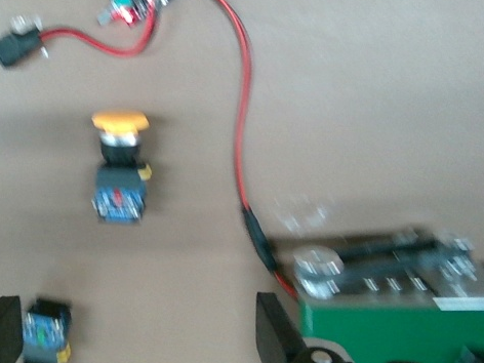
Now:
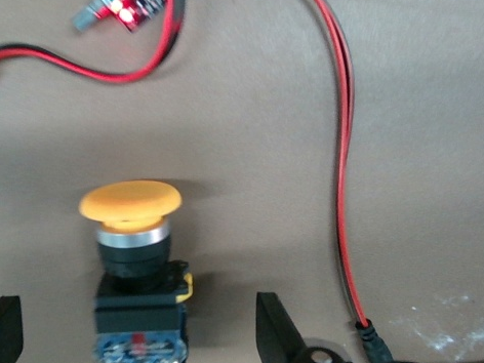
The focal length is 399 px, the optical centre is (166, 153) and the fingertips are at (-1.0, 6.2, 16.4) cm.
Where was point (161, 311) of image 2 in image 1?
[131, 180]
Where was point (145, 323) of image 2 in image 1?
[121, 185]
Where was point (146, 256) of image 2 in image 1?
[126, 152]
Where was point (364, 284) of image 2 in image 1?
[248, 185]
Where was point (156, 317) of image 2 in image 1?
[127, 181]
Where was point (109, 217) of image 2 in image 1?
[107, 127]
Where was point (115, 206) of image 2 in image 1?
[111, 119]
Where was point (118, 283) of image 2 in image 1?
[109, 163]
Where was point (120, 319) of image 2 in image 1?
[108, 179]
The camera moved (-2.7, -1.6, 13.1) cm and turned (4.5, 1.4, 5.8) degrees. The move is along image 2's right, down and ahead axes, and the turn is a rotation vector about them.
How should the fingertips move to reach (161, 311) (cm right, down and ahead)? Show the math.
Same point in image 1: (131, 180)
Lens distortion: small
With the camera's turn undone = (131, 180) rotated by (-4.5, -1.4, -5.8) degrees = (125, 216)
Shift in y = 216 - 311 = -95 px
Pixels from centre = 216 - 153 = 63 px
Depth = (focal length * move down - pixels from centre * move ahead) / shift = (399 * (-1.6) - 63 * 13.1) / (-95) = (-638.4 - 825.3) / (-95) = -1463.7 / (-95) = 15.4 cm
Right of the camera = (x - centre x) * depth / focal length = (161 - 166) * 15.4 / 399 = -0.2 cm
Down from the camera = (y - centre y) * depth / focal length = (311 - 153) * 15.4 / 399 = 6.1 cm
From the fingertips = (right, down, depth) - fingertips = (-0.2, 6.1, 15.4) - (-1.0, 6.2, 16.4) = (0.8, -0.1, -1.0) cm
Between the fingers? yes
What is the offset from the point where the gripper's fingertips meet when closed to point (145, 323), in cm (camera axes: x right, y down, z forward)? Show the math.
Same point in image 1: (121, 185)
Lens distortion: small
With the camera's turn undone = (121, 185) rotated by (-4.5, -1.4, -5.8) degrees = (116, 222)
Shift in y = 222 - 323 = -101 px
Pixels from centre = 222 - 153 = 69 px
Depth = (focal length * move down - pixels from centre * move ahead) / shift = (399 * (-1.6) - 69 * 13.1) / (-101) = (-638.4 - 903.9) / (-101) = -1542.3 / (-101) = 15.3 cm
Right of the camera = (x - centre x) * depth / focal length = (145 - 166) * 15.3 / 399 = -0.8 cm
Down from the camera = (y - centre y) * depth / focal length = (323 - 153) * 15.3 / 399 = 6.5 cm
From the fingertips = (right, down, depth) - fingertips = (-0.8, 6.5, 15.3) - (-1.0, 6.2, 16.4) = (0.2, 0.3, -1.1) cm
Between the fingers? yes
